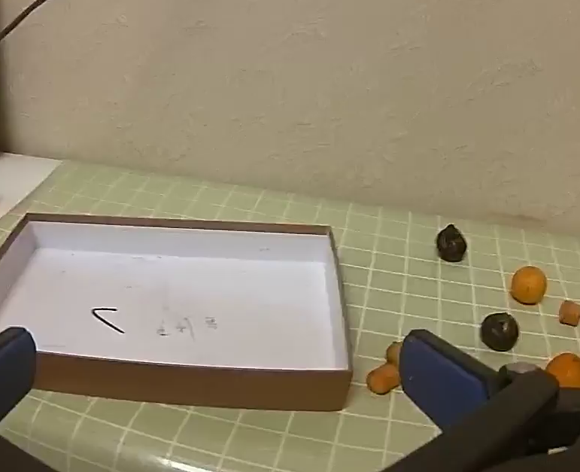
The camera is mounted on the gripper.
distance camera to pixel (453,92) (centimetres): 65.1
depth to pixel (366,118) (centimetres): 69.0
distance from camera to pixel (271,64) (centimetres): 67.9
